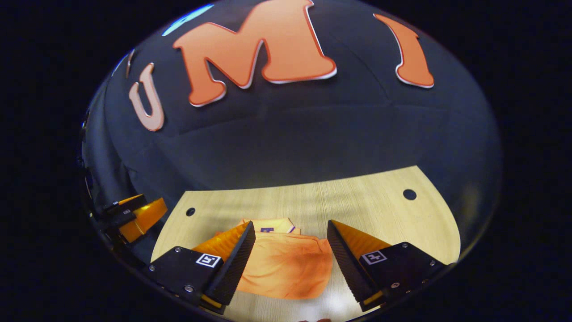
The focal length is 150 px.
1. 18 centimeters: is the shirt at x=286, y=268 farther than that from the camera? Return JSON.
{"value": true}
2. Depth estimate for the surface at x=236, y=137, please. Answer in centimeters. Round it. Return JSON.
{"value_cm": 37}
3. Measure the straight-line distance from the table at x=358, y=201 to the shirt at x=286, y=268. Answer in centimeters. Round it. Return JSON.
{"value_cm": 29}
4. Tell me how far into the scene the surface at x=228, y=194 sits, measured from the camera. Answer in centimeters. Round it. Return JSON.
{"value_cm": 54}
